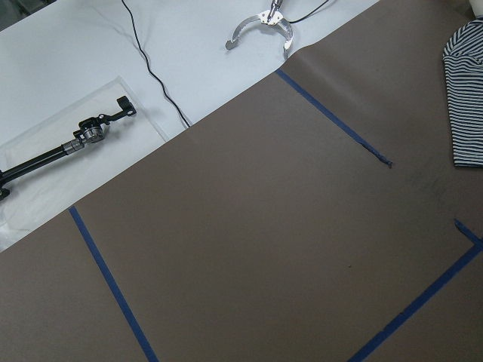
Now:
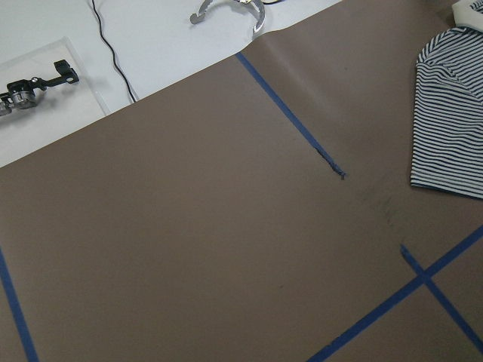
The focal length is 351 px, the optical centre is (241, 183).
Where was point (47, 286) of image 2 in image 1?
[146, 286]
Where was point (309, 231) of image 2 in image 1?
[367, 216]
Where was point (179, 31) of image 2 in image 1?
[217, 58]
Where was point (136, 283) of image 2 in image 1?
[221, 276]
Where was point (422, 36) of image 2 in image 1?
[444, 32]
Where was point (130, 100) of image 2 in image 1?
[184, 124]
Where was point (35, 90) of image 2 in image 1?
[101, 125]
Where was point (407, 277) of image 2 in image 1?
[465, 247]
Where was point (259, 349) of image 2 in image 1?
[338, 323]
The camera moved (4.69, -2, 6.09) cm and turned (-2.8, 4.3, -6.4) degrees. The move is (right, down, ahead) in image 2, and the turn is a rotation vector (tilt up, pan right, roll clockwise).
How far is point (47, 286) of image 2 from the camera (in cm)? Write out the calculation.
In image 1: (146, 286)
Lens distortion: small
Without the rotation = (146, 286) rotated by (2.8, -4.3, 6.4) degrees = (108, 257)
Disparity in x = 108 - 47 = 61 px
Pixels from centre = 108 - 241 = -133 px
Depth = (focal length * move right - pixels from centre * move ahead) / disparity = (351 * 4.69 - (-133) * 6.09) / 61 = (1646.19 - (-809.97)) / 61 = 2456.16 / 61 = 40.3 cm
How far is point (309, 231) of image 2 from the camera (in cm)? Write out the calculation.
In image 1: (367, 216)
Lens distortion: small
Without the rotation = (367, 216) rotated by (2.8, -4.3, 6.4) degrees = (334, 210)
Disparity in x = 334 - 309 = 25 px
Pixels from centre = 334 - 241 = 93 px
Depth = (focal length * move right - pixels from centre * move ahead) / disparity = (351 * 4.69 - 93 * 6.09) / 25 = (1646.19 - 566.37) / 25 = 1079.82 / 25 = 43.2 cm
